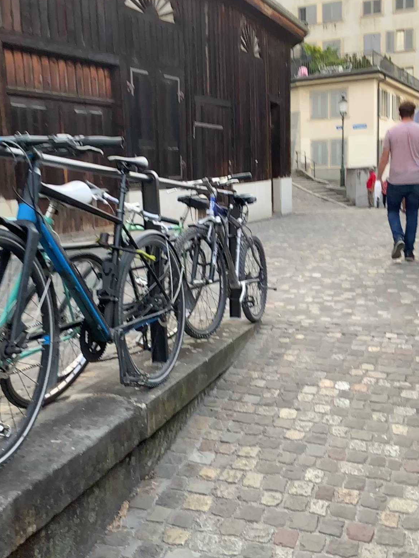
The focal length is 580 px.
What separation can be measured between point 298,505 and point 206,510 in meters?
0.36

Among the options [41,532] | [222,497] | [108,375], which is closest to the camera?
[41,532]

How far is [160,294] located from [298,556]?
1.30 metres

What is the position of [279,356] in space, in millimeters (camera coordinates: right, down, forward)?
(458, 505, 3770)

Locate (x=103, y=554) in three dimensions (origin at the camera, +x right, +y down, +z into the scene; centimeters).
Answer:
(-38, 98, 210)

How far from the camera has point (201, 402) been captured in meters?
3.18

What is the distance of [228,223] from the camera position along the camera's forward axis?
404 cm

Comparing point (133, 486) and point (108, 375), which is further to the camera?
point (108, 375)

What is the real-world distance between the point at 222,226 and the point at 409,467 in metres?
2.09

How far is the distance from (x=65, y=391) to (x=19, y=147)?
109 centimetres

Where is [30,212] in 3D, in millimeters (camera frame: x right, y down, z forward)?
(-550, -203, 1794)

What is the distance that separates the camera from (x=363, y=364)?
356 centimetres

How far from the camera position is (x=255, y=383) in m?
3.39

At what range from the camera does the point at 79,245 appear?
2355 millimetres

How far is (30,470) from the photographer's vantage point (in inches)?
70.4

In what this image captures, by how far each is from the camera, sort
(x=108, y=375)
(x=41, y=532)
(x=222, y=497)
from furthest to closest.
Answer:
(x=108, y=375)
(x=222, y=497)
(x=41, y=532)

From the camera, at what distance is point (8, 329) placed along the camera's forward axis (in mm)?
1723

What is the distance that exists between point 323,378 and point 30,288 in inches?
82.1

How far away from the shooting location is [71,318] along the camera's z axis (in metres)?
2.12

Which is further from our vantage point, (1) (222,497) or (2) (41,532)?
(1) (222,497)

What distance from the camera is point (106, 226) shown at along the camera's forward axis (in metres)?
2.39

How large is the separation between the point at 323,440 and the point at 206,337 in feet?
3.30
